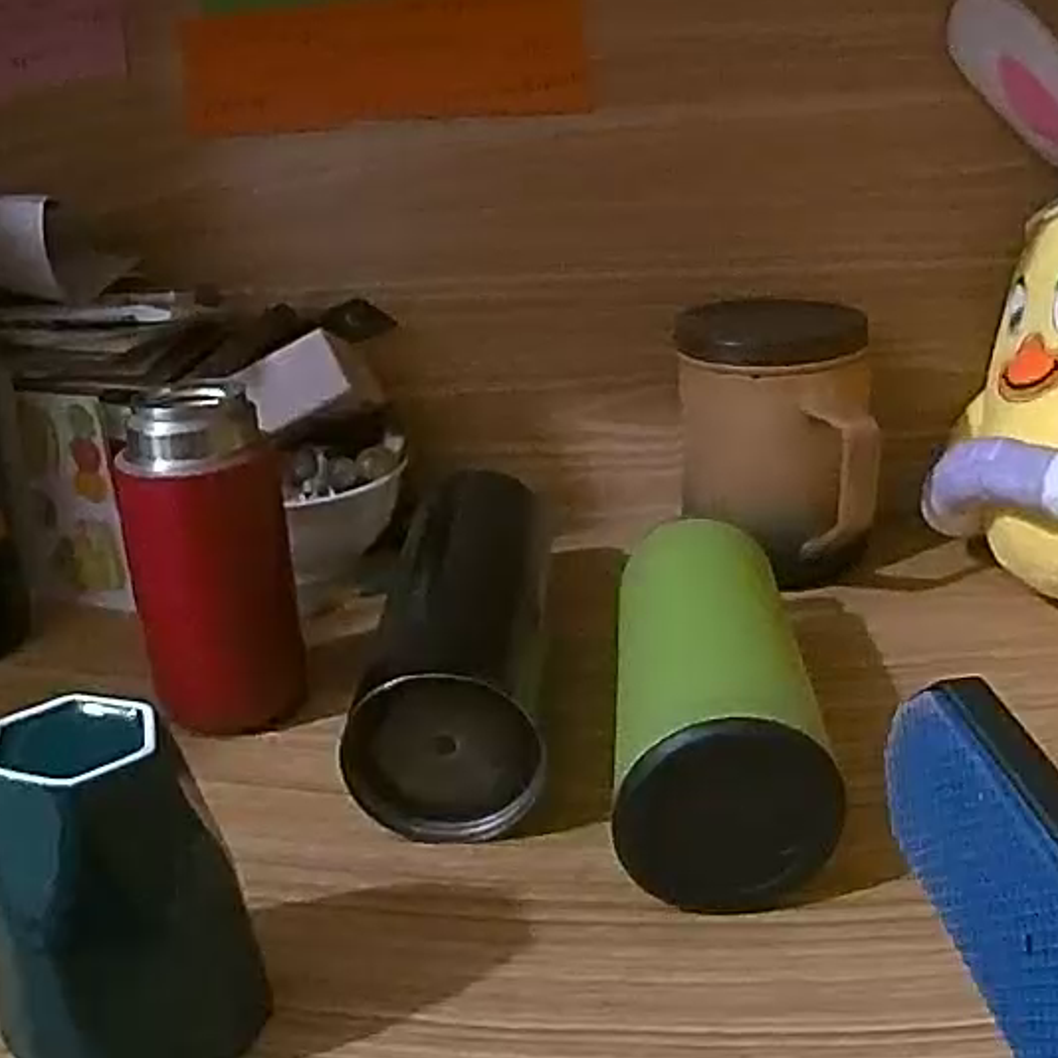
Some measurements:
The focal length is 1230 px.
To centre the green tumbler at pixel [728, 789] in the next shot, should the wrist yaw right or left? Return JSON. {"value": "right"}
To grab the red flask from the side while staying clear of the mug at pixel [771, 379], approach from its left or right side, camera's view? Return JSON. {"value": "left"}
For a time-of-flight sensor at the lens, would the mug or the green tumbler return its echo earlier? Answer the mug or the green tumbler. Return JSON. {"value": "the green tumbler"}
In photo terms, if a rope tied to the red flask is pulled rightwards, does the red flask move away from the centre or toward the centre? Return JSON. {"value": "toward the centre"}
If objects in the photo were listed from top to bottom, which of the red flask or the green tumbler would come later? Return JSON. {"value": "the green tumbler"}
If you had to point to where the green tumbler isn't, would you point left or right of centre? Return JSON. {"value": "left"}
